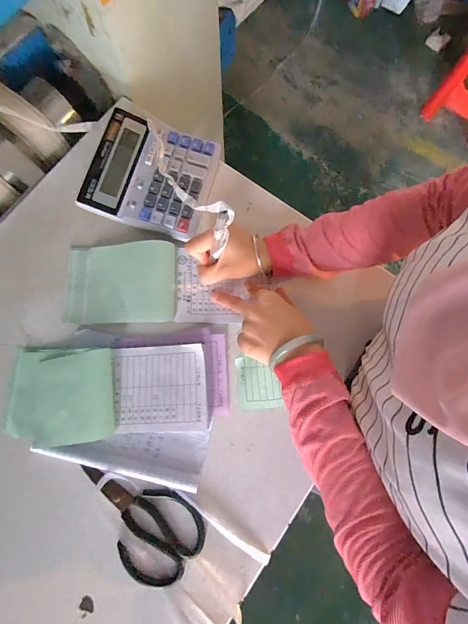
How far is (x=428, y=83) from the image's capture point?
149.5 cm

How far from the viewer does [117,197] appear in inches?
17.14

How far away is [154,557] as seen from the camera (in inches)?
14.69

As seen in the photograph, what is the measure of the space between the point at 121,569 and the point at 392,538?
0.301 metres

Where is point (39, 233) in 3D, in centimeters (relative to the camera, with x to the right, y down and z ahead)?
(-27.4, -11.0, 44.4)

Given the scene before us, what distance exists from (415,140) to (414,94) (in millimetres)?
230

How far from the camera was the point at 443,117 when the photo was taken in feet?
4.729

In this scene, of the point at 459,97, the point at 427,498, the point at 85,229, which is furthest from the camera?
the point at 459,97

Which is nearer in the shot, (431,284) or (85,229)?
(431,284)

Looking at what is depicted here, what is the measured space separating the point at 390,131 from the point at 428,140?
0.178m

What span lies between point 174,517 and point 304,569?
51.24 inches

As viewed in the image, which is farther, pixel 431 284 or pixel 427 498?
pixel 431 284

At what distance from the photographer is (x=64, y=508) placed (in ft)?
1.230

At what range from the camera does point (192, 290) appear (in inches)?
17.15

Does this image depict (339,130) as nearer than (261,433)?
No

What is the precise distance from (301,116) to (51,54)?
1.324m

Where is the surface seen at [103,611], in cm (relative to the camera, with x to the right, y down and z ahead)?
(-15.0, 34.6, 36.5)

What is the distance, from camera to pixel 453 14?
5.032ft

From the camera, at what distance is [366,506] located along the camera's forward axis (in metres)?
0.277

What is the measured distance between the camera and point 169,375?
402 mm

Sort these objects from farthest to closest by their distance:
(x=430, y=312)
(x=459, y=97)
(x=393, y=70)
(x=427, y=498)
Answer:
1. (x=393, y=70)
2. (x=459, y=97)
3. (x=430, y=312)
4. (x=427, y=498)

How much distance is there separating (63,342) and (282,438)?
12.37 inches

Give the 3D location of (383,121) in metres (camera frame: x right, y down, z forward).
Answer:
(0.719, -0.916, 1.510)
